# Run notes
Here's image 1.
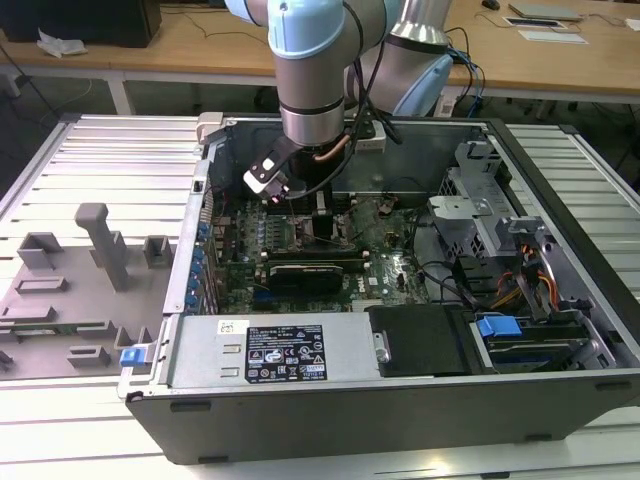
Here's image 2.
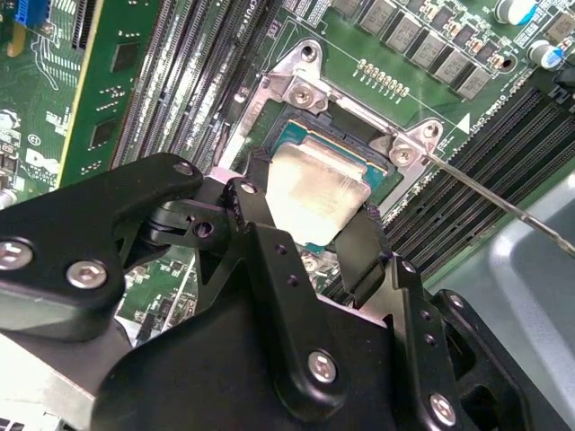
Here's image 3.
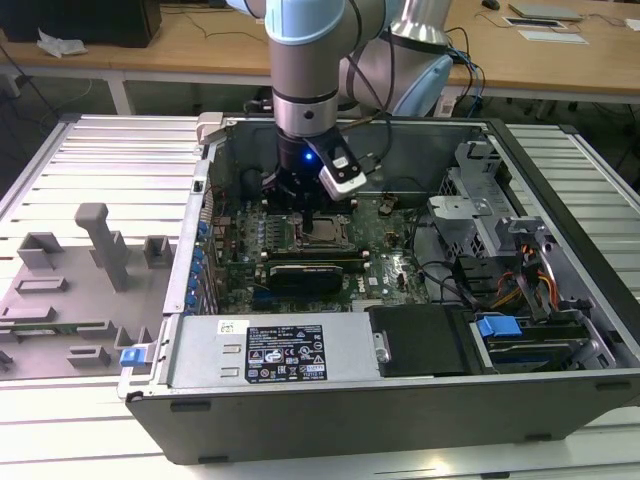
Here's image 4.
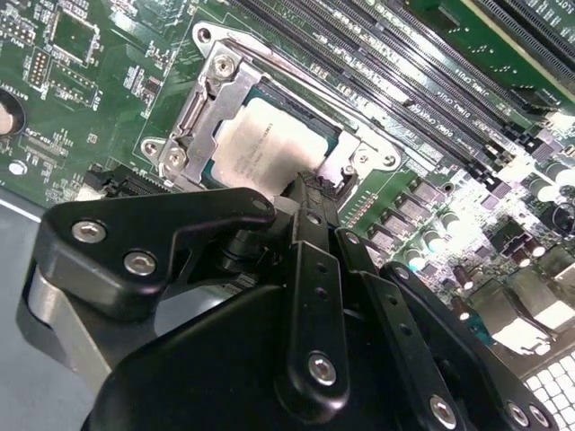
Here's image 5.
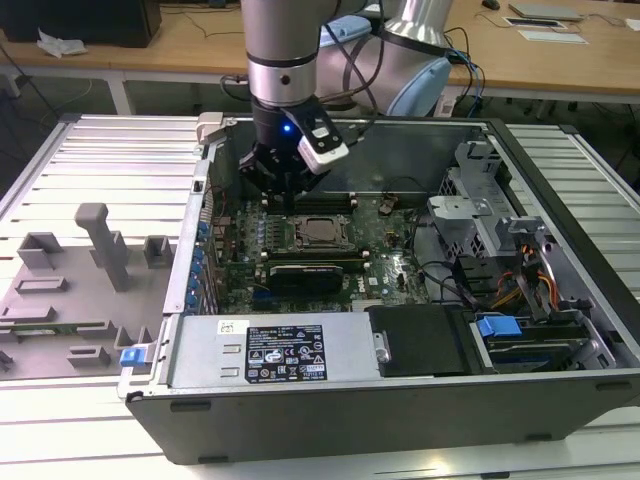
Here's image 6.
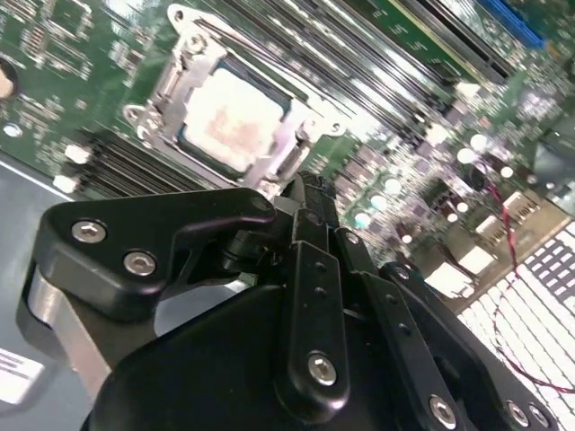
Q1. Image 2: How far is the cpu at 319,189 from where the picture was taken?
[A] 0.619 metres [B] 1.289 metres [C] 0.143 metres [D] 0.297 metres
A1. [C]

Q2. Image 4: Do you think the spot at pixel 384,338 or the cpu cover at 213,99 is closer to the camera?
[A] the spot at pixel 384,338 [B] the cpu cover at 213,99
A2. [A]

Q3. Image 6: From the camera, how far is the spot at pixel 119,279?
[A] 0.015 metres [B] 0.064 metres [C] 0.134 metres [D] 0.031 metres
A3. [B]

